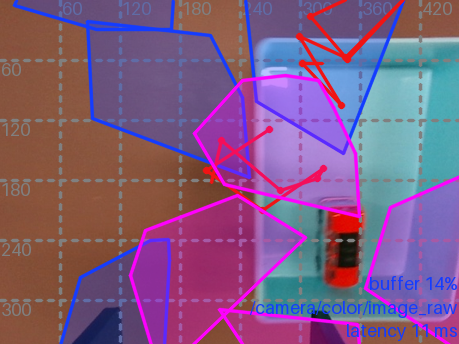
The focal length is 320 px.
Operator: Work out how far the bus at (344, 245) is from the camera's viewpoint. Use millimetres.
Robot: Seen from the camera, the bus at (344, 245) lies at a depth of 423 mm.
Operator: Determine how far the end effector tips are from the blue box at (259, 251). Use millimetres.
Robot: From the fingertips, the distance to the blue box at (259, 251) comes to 224 mm.
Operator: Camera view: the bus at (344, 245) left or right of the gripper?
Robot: To grasp the bus at (344, 245), the jaws have to slide right.
